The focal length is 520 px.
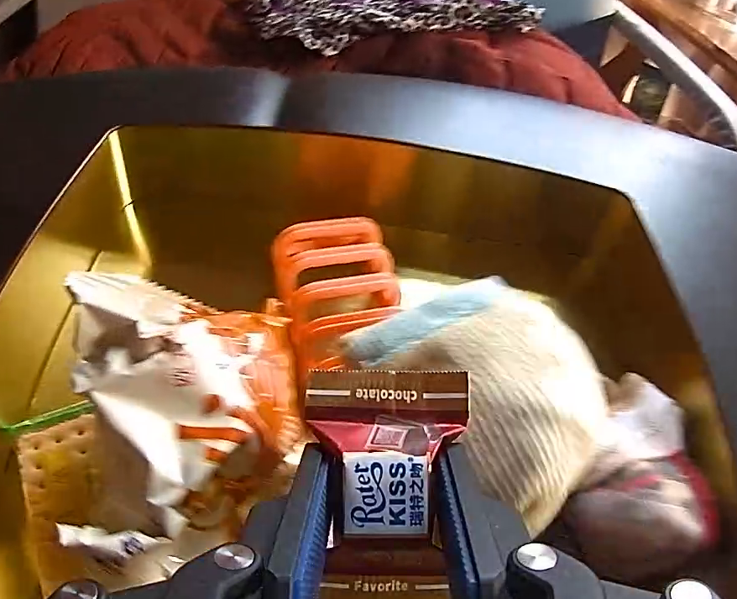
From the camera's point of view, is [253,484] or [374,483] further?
[253,484]

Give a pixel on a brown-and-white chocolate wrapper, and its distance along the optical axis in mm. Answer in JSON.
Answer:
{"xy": [386, 475], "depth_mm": 107}

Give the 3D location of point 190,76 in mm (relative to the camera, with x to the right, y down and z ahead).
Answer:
(-153, -192, 397)

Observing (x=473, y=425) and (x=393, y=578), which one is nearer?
(x=393, y=578)

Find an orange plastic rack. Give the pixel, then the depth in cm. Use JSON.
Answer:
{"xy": [340, 281], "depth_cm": 20.8}

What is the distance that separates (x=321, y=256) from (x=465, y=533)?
151 mm

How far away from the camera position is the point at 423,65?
0.559 m

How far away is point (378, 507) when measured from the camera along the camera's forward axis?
10.5 centimetres

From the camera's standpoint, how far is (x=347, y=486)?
0.106 meters

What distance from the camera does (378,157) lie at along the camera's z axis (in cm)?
24.8

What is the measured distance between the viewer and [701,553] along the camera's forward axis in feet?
0.437

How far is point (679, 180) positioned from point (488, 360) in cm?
36.0

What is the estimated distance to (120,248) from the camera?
0.817 feet

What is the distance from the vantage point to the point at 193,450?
4.62 inches

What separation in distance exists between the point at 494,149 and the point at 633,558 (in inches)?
11.62

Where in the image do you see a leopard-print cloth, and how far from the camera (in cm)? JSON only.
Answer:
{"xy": [378, 8], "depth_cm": 57.7}

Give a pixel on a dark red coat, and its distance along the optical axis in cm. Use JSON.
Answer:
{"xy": [126, 38], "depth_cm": 60.2}

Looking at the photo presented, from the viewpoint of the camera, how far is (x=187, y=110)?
14.12 inches

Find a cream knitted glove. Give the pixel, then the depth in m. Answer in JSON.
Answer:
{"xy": [529, 399], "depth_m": 0.128}

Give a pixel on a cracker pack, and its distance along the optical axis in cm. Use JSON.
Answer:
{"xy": [54, 466], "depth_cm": 14.9}

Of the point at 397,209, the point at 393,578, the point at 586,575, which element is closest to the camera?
the point at 586,575

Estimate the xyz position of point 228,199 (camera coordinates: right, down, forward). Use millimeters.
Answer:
(-75, -54, 266)

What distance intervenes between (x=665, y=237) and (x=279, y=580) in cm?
34.9
